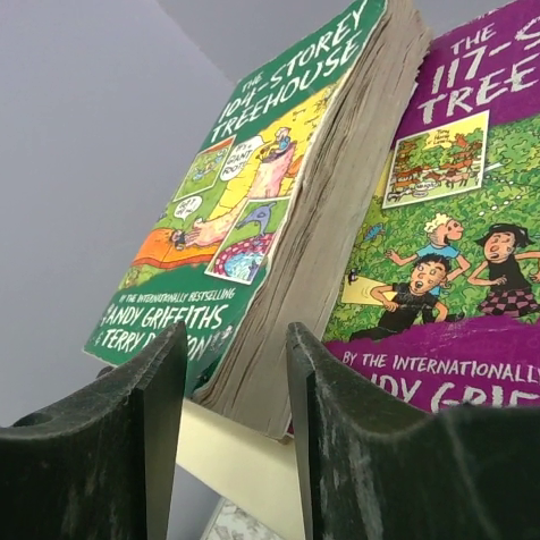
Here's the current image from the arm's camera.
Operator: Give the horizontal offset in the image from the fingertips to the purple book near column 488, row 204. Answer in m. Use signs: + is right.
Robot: +0.082
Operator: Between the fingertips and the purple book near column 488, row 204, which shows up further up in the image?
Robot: the purple book near column 488, row 204
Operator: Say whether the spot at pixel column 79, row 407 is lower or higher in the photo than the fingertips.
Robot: lower
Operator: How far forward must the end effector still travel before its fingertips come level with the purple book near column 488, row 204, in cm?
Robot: 2.8
